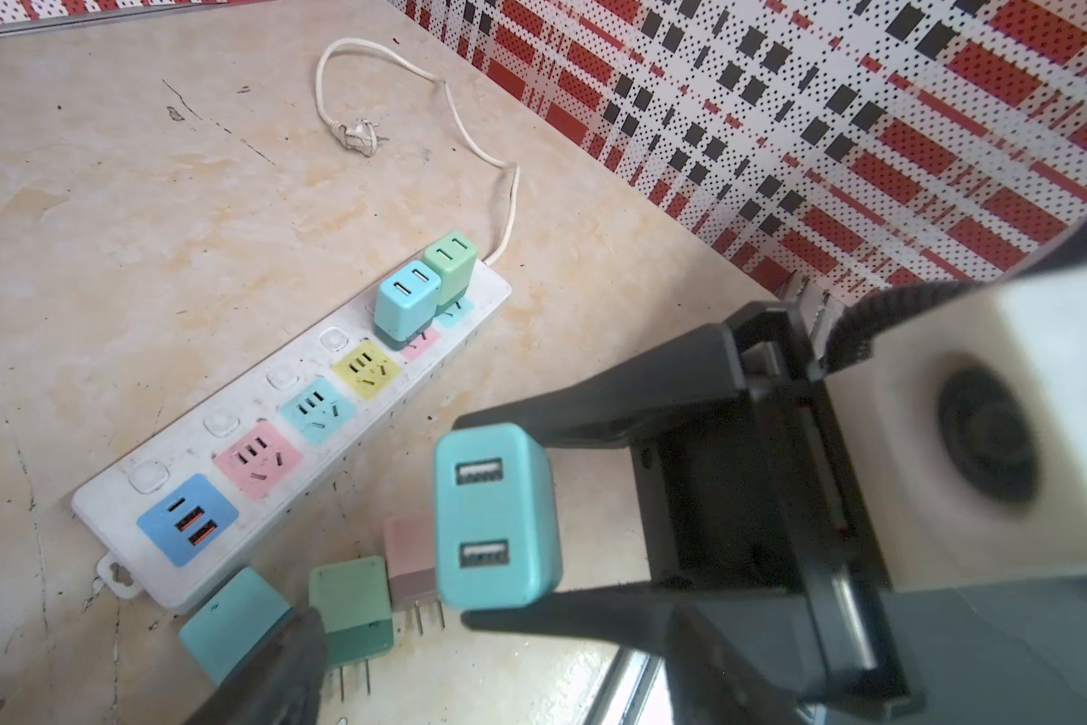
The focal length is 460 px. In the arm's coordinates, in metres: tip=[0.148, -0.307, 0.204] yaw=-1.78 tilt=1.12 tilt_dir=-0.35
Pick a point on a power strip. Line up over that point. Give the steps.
Power strip: pixel (181, 450)
Going straight down, the gripper lands at: (395, 695)
Offset right in the image ≈ -0.132 m
Offset up in the image ≈ 0.102 m
Image right, in the arm's axes = (cos(yaw), sin(yaw)) = (cos(-1.78), sin(-1.78)) = (-0.208, -0.978)
Image up, in the arm's axes = (-sin(yaw), cos(yaw)) = (0.978, -0.208)
Move = offset right × image right + offset up × image up = -0.132 × (-0.208, -0.978) + 0.102 × (0.978, -0.208) = (0.127, 0.108) m
Goal = tip + move = (0.148, -0.307) + (0.127, 0.108) = (0.275, -0.199) m
Length of the move = √(0.127² + 0.108²) = 0.167 m
Already lined up (within 0.02 m)? 0.167 ≥ 0.02, so no
